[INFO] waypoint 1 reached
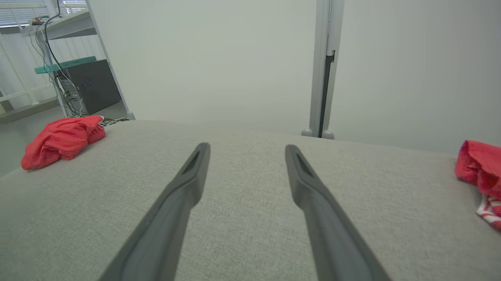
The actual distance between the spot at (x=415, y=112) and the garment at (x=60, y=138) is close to 88.6 cm.
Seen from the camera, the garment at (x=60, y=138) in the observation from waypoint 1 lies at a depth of 39.1 cm.
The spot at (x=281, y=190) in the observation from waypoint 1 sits 26.0 cm from the camera.
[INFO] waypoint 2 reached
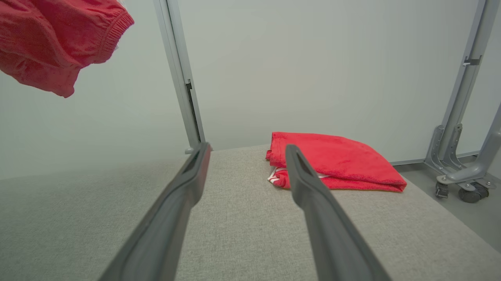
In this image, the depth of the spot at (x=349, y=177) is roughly 30.3 cm.
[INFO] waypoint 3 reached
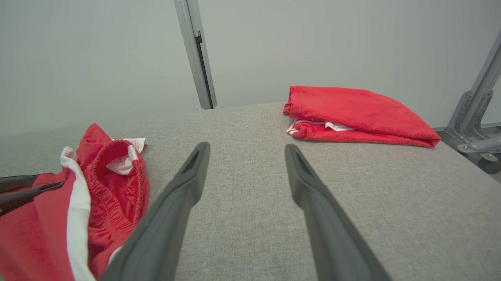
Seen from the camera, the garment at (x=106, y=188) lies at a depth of 19.9 cm.
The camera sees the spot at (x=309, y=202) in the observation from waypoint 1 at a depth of 7.6 cm.
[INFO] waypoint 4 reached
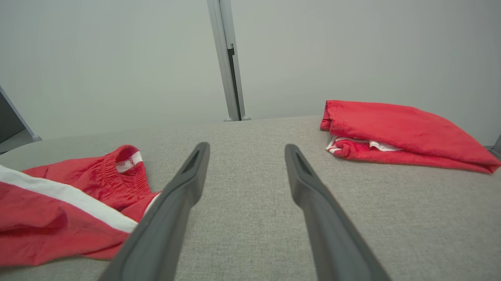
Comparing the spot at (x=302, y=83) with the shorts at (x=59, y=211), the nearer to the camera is the shorts at (x=59, y=211).
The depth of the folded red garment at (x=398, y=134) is 26.7 cm.
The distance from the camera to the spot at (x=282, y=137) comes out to 34.1 cm.
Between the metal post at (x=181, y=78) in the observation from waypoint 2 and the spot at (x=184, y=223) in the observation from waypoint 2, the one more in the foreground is the spot at (x=184, y=223) in the observation from waypoint 2.
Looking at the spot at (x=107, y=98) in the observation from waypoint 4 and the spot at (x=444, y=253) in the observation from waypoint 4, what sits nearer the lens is the spot at (x=444, y=253) in the observation from waypoint 4.
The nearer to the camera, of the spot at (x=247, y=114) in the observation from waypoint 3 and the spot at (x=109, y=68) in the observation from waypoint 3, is the spot at (x=247, y=114) in the observation from waypoint 3.
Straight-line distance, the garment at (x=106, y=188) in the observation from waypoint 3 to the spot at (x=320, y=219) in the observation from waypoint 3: 22.2 cm.
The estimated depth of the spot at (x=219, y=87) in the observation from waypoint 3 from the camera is 69.1 cm.
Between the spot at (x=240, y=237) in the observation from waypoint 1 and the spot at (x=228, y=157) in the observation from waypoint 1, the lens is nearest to the spot at (x=240, y=237) in the observation from waypoint 1.
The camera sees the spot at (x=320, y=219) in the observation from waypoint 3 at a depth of 6.7 cm.
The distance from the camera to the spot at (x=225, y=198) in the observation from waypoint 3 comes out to 21.0 cm.
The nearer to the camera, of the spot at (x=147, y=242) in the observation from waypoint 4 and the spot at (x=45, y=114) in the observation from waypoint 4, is the spot at (x=147, y=242) in the observation from waypoint 4.
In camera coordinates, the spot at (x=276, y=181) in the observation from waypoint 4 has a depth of 24.7 cm.
